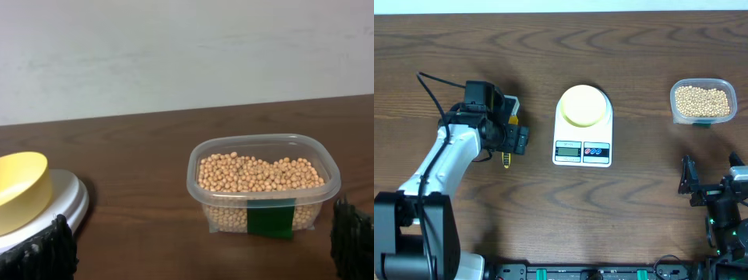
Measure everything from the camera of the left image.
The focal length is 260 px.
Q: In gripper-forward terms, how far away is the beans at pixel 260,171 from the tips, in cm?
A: Roughly 18.6 cm ahead of the tips.
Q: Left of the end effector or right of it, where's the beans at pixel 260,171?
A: Should be right.
